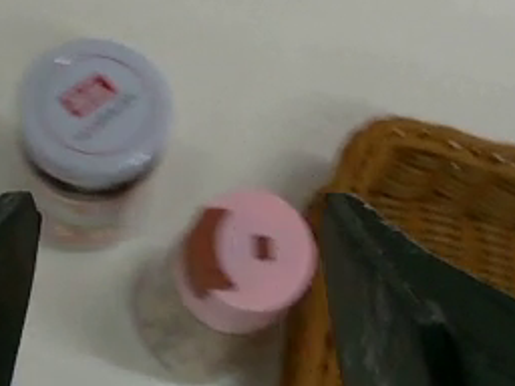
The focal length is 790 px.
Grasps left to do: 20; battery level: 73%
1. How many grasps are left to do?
There are 20 grasps left to do.
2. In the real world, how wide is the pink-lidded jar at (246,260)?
Approx. 1.8 in.
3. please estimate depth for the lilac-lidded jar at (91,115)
Approx. 12.1 in.
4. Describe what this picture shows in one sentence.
Two jars with pale lids stand on a white surface beside a brown woven basket, with dark gripper fingers at the edges of the view.
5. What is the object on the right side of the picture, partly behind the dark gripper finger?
A brown woven basket
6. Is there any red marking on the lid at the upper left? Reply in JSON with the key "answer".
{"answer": "yes"}
